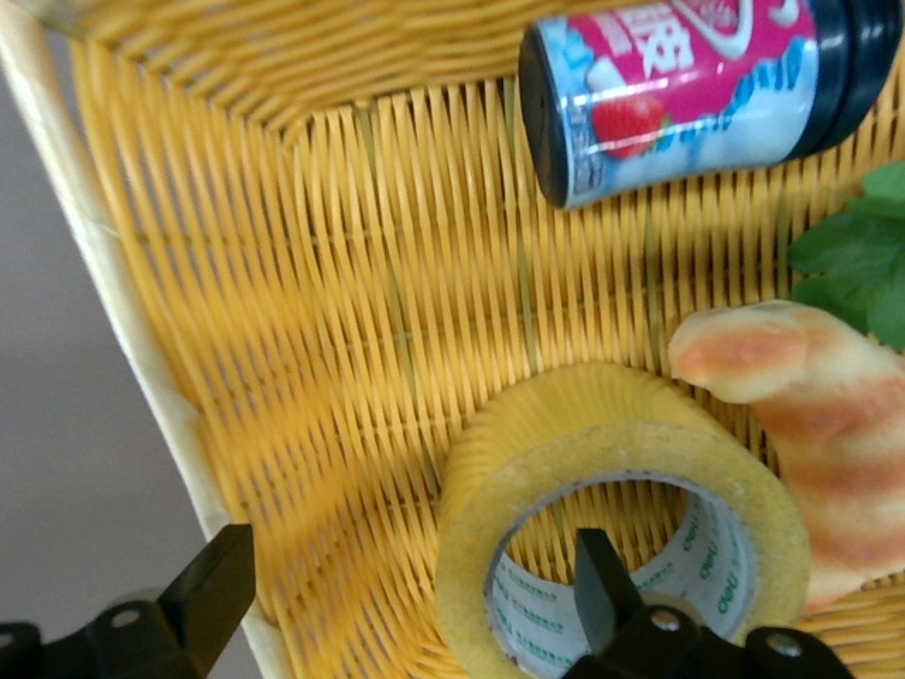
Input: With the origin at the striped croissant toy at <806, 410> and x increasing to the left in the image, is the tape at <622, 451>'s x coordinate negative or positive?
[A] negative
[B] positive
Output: [B]
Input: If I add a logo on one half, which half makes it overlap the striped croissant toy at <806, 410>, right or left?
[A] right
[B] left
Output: [A]
